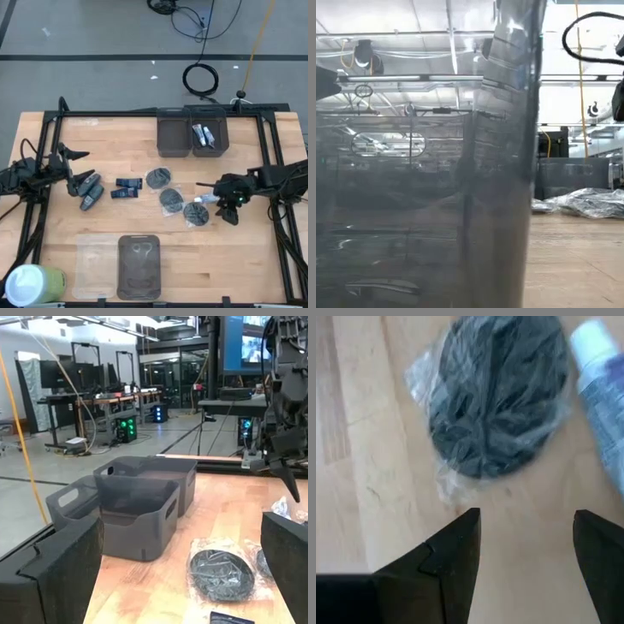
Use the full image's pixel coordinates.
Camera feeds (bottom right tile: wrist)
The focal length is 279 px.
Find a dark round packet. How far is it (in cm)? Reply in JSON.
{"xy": [493, 397], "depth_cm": 14.3}
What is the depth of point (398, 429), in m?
0.181
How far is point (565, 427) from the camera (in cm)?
13.8
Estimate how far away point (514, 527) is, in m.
0.144
